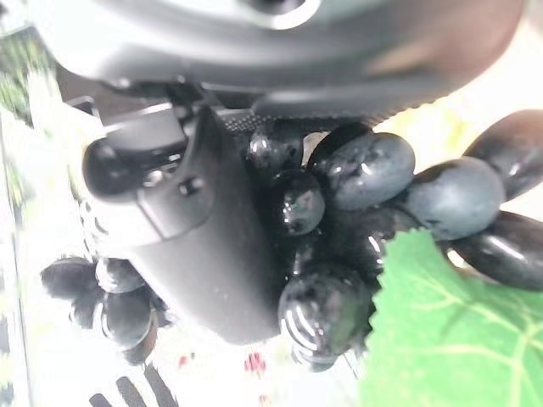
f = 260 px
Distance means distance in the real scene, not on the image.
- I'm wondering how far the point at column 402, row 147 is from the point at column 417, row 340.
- Around 5.0 centimetres
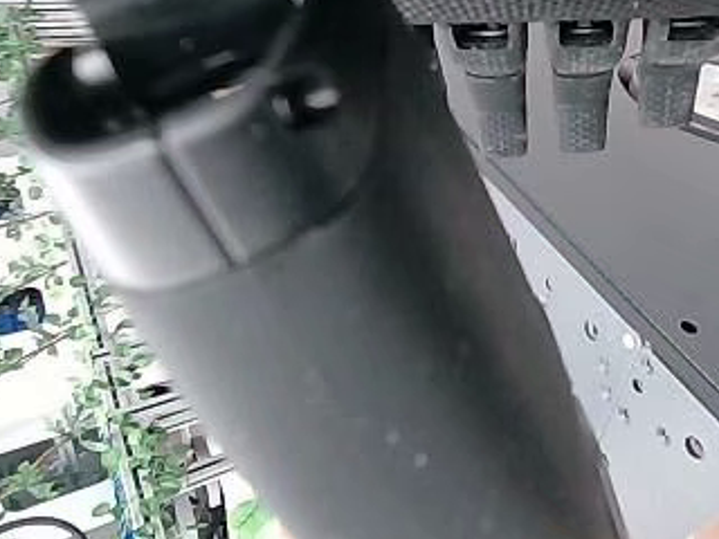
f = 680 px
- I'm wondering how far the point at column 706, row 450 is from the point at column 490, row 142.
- Around 28.6 centimetres
